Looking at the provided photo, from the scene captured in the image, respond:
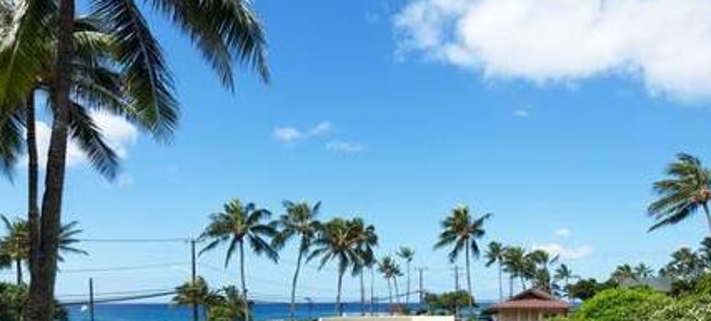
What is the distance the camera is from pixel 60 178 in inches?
427

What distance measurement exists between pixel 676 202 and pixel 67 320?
184ft

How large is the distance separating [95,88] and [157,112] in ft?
16.1

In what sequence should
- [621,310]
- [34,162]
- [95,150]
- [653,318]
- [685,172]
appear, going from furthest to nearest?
[685,172] → [621,310] → [653,318] → [95,150] → [34,162]

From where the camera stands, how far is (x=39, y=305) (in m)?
10.7

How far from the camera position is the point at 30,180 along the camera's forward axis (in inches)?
650

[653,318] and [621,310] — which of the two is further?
[621,310]

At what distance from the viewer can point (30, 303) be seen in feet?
35.8

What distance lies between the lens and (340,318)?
46474 millimetres

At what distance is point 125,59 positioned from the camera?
1349 centimetres

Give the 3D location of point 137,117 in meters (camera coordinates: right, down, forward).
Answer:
(-4.56, -0.91, 16.83)

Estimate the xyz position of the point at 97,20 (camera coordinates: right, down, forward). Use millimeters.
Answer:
(-4419, -2400, 13749)

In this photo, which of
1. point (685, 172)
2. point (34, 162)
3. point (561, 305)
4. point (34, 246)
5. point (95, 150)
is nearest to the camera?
point (34, 246)

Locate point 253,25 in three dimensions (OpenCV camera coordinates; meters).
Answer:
(-1.52, -2.02, 11.95)

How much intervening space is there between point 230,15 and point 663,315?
21.3m

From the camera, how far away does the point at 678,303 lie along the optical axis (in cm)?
2901

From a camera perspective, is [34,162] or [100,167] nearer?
[34,162]

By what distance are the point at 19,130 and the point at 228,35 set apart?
33.5ft

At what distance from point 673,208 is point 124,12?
46.4m

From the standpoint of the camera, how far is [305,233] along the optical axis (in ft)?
205

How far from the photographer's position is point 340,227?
65.6 meters

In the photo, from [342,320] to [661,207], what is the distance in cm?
2265

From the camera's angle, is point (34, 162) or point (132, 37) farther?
point (34, 162)
